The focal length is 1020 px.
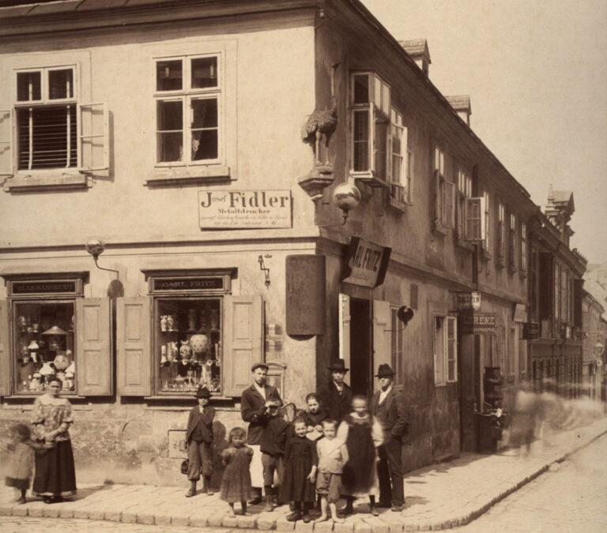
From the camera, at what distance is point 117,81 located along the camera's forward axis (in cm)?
1496

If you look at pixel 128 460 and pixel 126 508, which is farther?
pixel 128 460

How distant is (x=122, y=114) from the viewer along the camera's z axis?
15.0m

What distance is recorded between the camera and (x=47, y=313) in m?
15.2

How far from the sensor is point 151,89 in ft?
48.6

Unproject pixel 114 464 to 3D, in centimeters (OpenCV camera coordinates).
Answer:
(-270, 284, 1460)

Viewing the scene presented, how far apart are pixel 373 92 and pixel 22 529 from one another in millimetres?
8172

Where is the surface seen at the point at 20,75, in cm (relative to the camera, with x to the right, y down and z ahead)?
(-425, -287, 1531)

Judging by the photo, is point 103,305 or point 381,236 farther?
point 381,236

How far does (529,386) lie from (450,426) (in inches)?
520

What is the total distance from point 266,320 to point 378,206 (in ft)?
13.1

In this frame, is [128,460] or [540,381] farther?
[540,381]

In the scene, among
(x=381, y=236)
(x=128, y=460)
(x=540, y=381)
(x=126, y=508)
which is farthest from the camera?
(x=540, y=381)

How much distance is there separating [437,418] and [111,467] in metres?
8.44

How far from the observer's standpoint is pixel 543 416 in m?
33.7

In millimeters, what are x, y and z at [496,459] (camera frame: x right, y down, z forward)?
(4036, 4044, 21281)

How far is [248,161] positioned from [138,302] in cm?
257

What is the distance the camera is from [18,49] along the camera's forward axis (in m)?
15.2

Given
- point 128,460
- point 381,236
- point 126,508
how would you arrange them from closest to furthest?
point 126,508 → point 128,460 → point 381,236

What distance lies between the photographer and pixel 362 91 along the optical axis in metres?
16.6

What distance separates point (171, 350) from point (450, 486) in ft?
15.7

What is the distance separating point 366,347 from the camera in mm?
16609

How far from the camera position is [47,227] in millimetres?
15258
